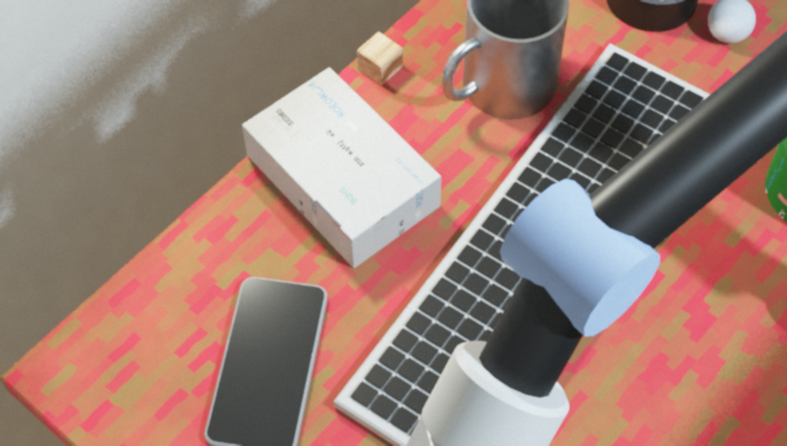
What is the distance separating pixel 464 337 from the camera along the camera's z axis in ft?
3.611

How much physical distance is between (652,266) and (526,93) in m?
0.551

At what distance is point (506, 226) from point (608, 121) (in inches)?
5.60

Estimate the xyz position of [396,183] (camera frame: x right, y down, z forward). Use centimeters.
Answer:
(0.3, -3.3, 113.7)

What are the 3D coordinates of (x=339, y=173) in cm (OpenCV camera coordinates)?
(-4.6, -4.2, 114.3)

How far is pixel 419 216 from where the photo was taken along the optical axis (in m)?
1.166

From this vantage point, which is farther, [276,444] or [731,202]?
[731,202]

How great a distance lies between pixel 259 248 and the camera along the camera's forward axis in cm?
116.2

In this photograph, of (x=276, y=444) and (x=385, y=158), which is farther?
(x=385, y=158)

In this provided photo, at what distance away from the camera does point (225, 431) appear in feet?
3.499

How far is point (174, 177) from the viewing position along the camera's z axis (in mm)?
1805

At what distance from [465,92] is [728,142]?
22.26 inches

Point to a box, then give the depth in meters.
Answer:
[342,166], 1.146 meters

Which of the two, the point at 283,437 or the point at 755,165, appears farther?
the point at 755,165

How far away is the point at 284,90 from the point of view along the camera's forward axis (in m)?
1.902

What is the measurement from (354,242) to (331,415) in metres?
0.143

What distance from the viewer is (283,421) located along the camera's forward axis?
3.512ft

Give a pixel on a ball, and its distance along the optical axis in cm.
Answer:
(731,20), 123.9 cm

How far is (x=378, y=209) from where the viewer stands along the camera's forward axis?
3.688 ft
